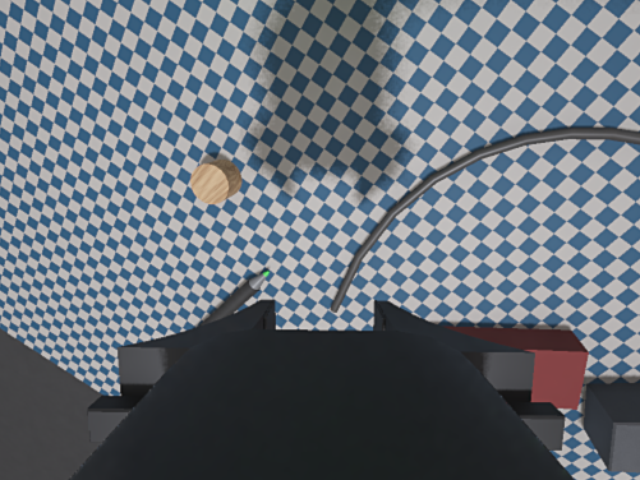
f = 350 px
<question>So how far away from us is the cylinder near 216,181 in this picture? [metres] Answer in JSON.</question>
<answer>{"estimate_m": 0.241}</answer>
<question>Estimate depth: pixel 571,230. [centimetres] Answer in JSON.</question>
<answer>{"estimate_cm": 23.0}</answer>
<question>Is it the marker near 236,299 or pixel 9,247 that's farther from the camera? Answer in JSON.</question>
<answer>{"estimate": "pixel 9,247"}</answer>
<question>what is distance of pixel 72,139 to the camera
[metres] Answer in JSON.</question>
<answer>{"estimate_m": 0.278}</answer>
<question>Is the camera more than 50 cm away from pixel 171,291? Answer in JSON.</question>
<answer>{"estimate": false}</answer>
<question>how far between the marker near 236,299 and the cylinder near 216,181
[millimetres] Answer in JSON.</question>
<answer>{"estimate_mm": 99}</answer>
